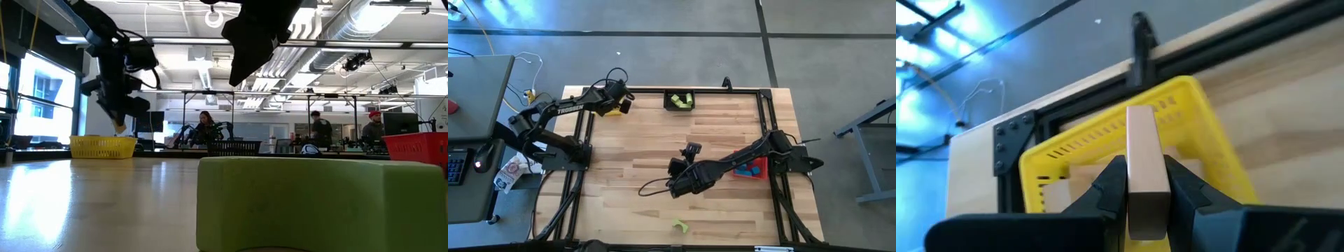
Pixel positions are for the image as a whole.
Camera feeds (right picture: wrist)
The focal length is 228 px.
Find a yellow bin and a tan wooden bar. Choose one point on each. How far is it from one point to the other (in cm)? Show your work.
Yellow bin: at (1214, 136), depth ≈ 13.9 cm
Tan wooden bar: at (1144, 168), depth ≈ 8.6 cm
Offset in the image plane ≈ 5.0 cm
Depth offset = 13.9 − 8.6 = 5.3 cm
Straight-line distance = √(offset in the image plane² + depth offset²) = √(5.0² + 5.3²) = 7.3 cm
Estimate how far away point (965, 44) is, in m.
1.979
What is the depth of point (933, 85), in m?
2.006
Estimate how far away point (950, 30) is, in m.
2.142
